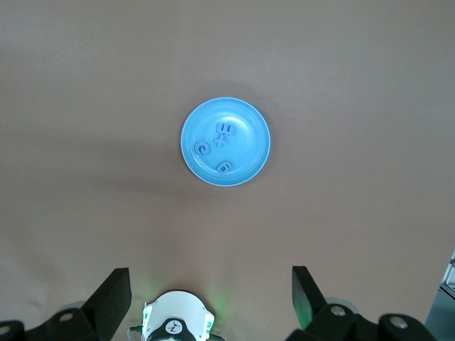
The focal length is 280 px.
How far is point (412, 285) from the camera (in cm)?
71.9
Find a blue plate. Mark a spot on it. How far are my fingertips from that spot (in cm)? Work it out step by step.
Where the fingertips would meet: at (210, 271), depth ≈ 16.4 cm
Blue plate: at (225, 142), depth ≈ 62.2 cm
Ahead = object depth − fingertip depth = 62.2 − 16.4 = 45.8 cm
Right of the fingertips ≈ 0.2 cm
Down from the fingertips ≈ -12.6 cm
Straight-line distance = √(ahead² + right² + down²) = √(45.8² + 0.2² + (-12.6)²) = 47.5 cm
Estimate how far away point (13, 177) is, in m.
0.645
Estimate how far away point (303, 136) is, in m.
0.625
